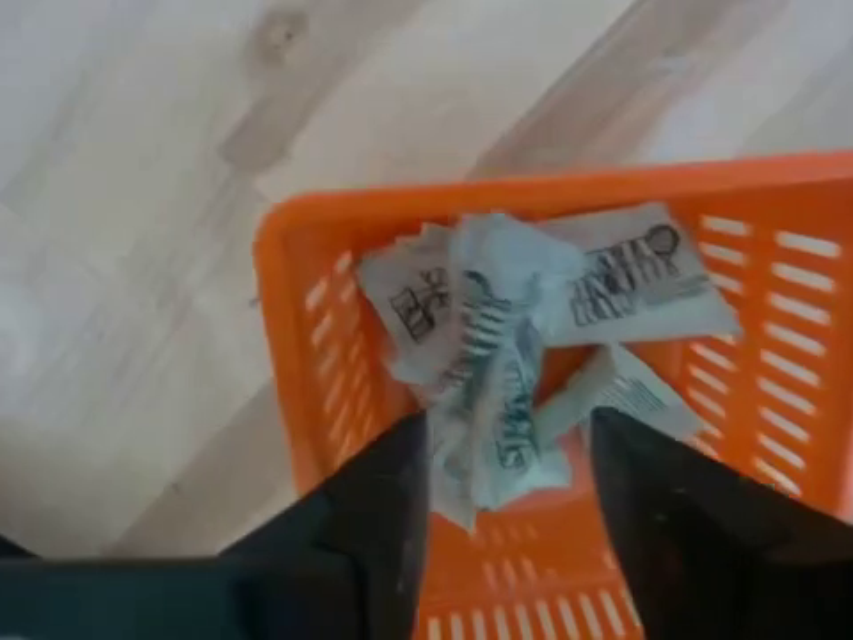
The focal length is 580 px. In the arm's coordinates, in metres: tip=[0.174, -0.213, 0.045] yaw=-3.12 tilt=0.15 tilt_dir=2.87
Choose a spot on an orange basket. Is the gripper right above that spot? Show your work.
Orange basket: at (797, 221)
Spot straight below the gripper: (482, 371)
Gap right in the image ≈ 0.062 m
Gap up in the image ≈ 0.035 m
Image right, in the arm's axes = (cos(yaw), sin(yaw)) = (cos(-3.12), sin(-3.12)) = (-1.000, -0.022)
Image up, in the arm's axes = (-sin(yaw), cos(yaw)) = (0.022, -1.000)
Move = gap right · image right + gap up · image up = 0.062 · (-1.000, -0.022) + 0.035 · (0.022, -1.000) = (-0.061, -0.036) m
Target = tip + move = (0.174, -0.213) + (-0.061, -0.036) = (0.113, -0.249) m
Distance to move = √((-0.061)² + (-0.036)²) = 0.071 m
Lined up (within 0.02 m)? 0.071 ≥ 0.02, so no
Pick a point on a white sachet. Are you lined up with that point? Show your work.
White sachet: at (644, 299)
Spot straight below the gripper: (482, 371)
Gap right in the image ≈ 0.038 m
Gap up in the image ≈ 0.014 m
Image right, in the arm's axes = (cos(yaw), sin(yaw)) = (cos(-3.12), sin(-3.12)) = (-1.000, -0.022)
Image up, in the arm's axes = (-sin(yaw), cos(yaw)) = (0.022, -1.000)
Move = gap right · image right + gap up · image up = 0.038 · (-1.000, -0.022) + 0.014 · (0.022, -1.000) = (-0.038, -0.015) m
Target = tip + move = (0.174, -0.213) + (-0.038, -0.015) = (0.136, -0.228) m
Distance to move = √((-0.038)² + (-0.015)²) = 0.041 m
Lined up (within 0.02 m)? 0.041 ≥ 0.02, so no
